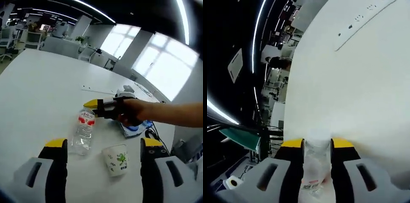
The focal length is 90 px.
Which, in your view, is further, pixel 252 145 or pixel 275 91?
pixel 275 91

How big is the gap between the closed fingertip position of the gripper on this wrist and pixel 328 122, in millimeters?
25

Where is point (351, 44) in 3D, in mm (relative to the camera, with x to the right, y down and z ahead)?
(70, -97, 116)

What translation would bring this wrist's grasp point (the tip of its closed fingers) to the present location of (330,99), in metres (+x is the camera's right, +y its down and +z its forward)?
(0.016, -0.054, 0.020)

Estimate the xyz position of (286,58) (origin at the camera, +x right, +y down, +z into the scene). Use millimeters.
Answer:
(-772, -1450, 2699)

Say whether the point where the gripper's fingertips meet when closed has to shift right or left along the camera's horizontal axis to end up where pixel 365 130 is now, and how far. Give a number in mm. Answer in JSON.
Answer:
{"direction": "right", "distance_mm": 39}

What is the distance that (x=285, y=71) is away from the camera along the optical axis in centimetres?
390.9

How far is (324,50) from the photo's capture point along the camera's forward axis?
200 mm

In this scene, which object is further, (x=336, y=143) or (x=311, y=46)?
(x=311, y=46)

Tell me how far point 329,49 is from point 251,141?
0.614 m

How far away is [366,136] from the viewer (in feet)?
0.248

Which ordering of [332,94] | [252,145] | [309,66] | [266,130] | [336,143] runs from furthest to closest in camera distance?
[266,130]
[252,145]
[309,66]
[332,94]
[336,143]

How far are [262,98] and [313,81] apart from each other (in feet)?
17.347

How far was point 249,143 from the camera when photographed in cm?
38.5

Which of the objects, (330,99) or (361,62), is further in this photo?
(330,99)

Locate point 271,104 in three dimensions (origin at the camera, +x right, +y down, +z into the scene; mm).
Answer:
(-1267, 127, 2836)

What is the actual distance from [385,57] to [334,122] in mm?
114

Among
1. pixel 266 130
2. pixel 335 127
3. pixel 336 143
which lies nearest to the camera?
pixel 336 143

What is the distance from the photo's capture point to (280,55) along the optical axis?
256.5 centimetres

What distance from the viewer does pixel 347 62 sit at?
12.1 cm

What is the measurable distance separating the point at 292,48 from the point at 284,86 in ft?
8.203

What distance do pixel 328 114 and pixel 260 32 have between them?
5.431m

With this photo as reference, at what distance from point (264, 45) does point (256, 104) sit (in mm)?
3536

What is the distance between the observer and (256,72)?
4.356 metres

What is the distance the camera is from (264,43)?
13.103ft

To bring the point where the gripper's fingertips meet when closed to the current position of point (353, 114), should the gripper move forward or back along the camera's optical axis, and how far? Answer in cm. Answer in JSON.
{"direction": "back", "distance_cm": 2.9}

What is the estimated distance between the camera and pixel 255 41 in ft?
10.331
